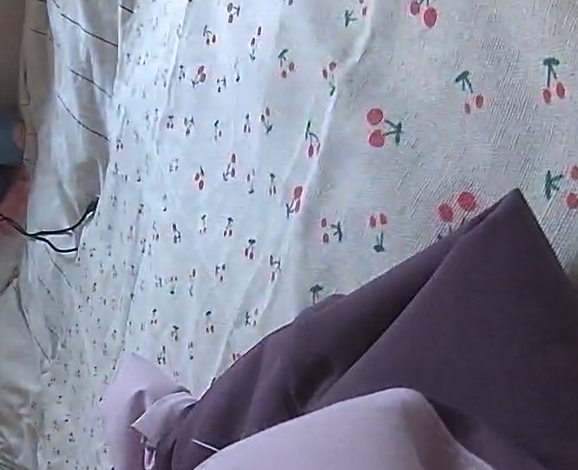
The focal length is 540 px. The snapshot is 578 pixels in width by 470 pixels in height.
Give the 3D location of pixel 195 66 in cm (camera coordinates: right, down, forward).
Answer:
(-5.8, -12.0, 36.2)

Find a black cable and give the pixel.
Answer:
(46,235)

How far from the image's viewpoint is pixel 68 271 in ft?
2.30

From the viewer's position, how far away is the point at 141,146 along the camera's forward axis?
47.0 centimetres

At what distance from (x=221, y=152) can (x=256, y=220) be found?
65 mm

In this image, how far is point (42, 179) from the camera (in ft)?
2.55

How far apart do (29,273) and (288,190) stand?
2.267 ft

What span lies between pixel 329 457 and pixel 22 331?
2.973 ft

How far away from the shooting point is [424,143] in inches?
7.17

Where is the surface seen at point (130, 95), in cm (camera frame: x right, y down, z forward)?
(-14.9, -14.5, 51.1)

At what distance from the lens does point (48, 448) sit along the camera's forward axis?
0.75 m

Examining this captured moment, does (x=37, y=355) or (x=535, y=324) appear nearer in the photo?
(x=535, y=324)

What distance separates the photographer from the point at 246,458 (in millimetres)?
73

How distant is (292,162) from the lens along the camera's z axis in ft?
0.84

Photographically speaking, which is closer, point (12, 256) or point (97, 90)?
point (97, 90)

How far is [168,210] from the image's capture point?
39.7 cm

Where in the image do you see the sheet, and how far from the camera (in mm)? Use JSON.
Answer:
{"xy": [486, 17], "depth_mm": 157}

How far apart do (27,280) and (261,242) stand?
27.26 inches

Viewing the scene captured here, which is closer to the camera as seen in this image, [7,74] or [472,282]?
[472,282]
